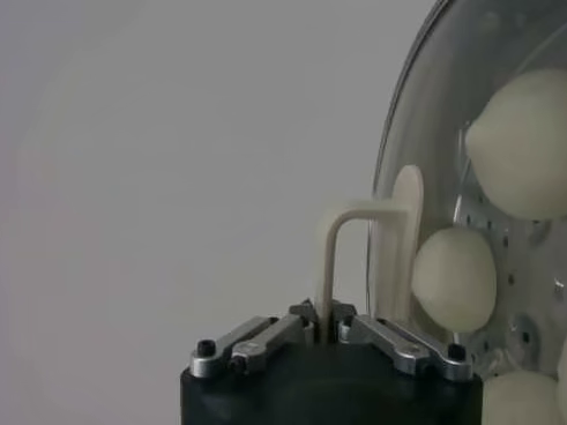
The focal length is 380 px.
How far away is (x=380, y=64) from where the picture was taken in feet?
1.595

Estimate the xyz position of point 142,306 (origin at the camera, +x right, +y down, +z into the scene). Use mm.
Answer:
(-192, 129, 530)

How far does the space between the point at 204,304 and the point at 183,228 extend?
110 mm

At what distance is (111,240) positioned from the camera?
1.685 feet

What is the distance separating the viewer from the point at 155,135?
1.614 feet

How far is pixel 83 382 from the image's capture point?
544 mm

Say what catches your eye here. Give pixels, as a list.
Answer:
- clear glass lid (398, 150)

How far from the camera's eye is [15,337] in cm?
53.2

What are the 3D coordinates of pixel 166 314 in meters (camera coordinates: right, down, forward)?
(-0.160, 0.141, 0.532)

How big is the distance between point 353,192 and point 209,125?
8.22 inches

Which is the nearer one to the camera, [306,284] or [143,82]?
[143,82]

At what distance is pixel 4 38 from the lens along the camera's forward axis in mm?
470

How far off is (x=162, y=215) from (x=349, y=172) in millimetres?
254

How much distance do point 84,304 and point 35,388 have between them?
142mm

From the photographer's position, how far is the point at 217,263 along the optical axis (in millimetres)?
523

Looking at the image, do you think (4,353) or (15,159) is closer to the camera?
(15,159)

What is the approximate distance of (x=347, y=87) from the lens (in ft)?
1.608
